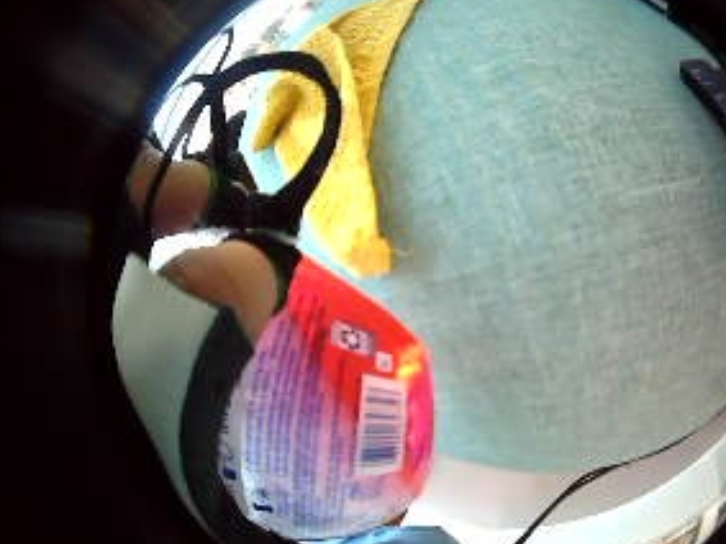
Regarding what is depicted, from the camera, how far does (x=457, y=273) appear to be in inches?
3.58

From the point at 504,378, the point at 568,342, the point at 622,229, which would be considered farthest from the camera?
the point at 504,378

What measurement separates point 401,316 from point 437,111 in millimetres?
118

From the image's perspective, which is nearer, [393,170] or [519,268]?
[519,268]

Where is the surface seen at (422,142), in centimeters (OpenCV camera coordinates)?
(2.5, -6.6, 9.1)

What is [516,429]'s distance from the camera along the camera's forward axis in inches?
3.22

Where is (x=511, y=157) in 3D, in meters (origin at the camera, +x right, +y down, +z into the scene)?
(0.056, -0.049, 0.062)

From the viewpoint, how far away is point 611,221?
36 millimetres

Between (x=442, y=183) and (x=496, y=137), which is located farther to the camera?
(x=442, y=183)

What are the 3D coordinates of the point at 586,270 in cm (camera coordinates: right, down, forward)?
(8.3, -0.1, 4.7)

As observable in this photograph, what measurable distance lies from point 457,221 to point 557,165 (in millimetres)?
52

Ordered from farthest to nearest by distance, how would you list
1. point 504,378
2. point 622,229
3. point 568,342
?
point 504,378
point 568,342
point 622,229

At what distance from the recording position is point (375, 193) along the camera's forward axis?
0.120 m

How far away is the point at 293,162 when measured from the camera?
0.161 meters

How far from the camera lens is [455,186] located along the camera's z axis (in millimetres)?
83

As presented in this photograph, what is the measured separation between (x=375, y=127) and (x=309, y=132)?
60 mm

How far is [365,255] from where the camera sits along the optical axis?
0.104 meters

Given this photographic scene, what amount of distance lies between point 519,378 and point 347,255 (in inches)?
4.37

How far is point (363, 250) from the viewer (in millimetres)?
103

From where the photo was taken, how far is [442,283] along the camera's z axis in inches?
3.86

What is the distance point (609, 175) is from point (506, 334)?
0.285 feet

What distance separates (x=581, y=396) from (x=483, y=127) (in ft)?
0.477

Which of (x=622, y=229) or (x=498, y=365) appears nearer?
(x=622, y=229)
